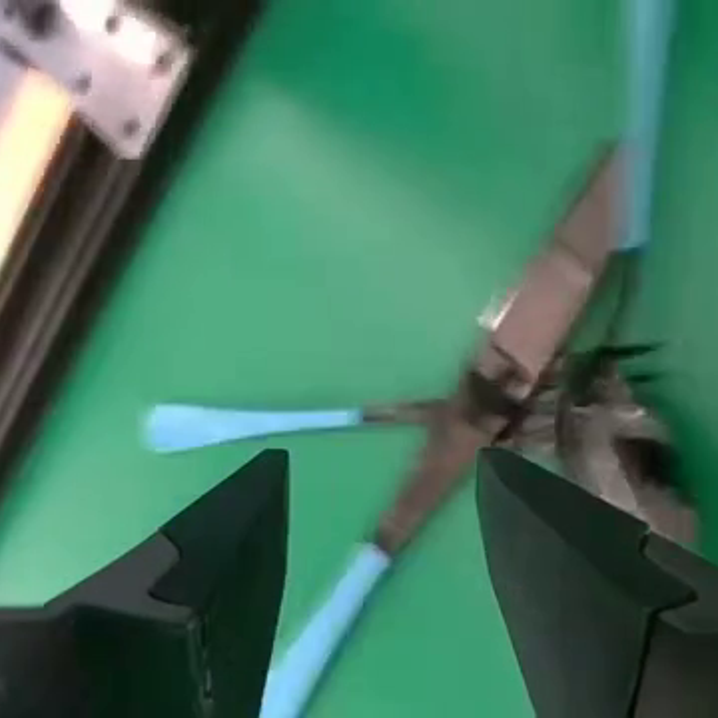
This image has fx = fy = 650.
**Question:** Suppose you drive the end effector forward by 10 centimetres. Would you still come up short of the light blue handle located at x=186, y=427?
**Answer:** yes

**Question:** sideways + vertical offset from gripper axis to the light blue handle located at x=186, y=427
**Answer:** left by 7.1 centimetres; down by 5.7 centimetres

